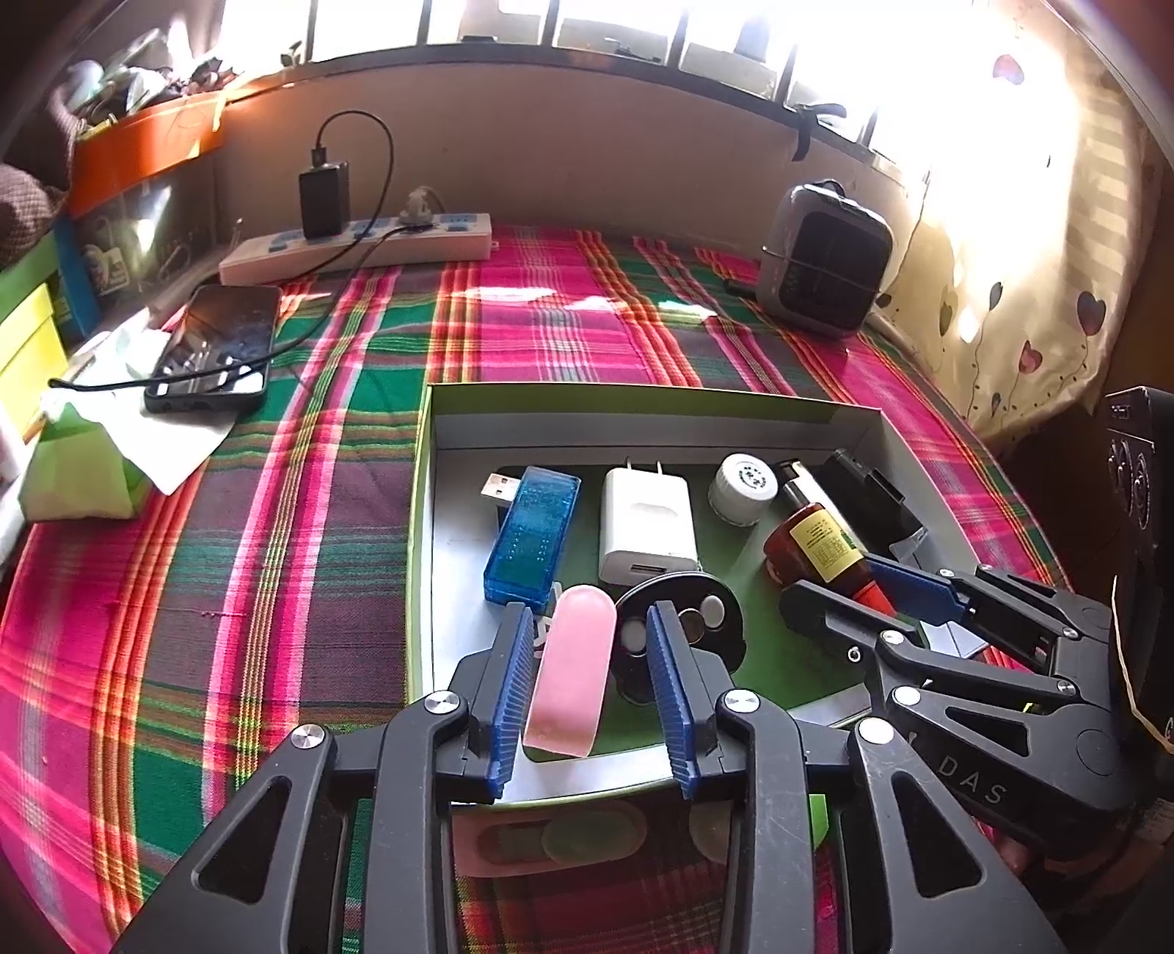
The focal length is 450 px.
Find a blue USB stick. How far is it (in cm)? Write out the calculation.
Pixel: (523, 561)
Opposite edges: (499, 529), (562, 547)
Size in pixels = √((562 − 499)² + (547 − 529)²) = 66 px
Actual size ≈ 2.2 cm
Distance from the camera = focal length × actual size ÷ size in pixels = 450 × 2.2 ÷ 66 = 15.0 cm
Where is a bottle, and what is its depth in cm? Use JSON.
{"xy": [808, 544], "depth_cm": 15.1}
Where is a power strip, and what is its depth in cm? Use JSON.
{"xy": [462, 236], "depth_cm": 31.7}
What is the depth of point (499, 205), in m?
0.424
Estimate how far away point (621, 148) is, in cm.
38.9
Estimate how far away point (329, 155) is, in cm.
33.2
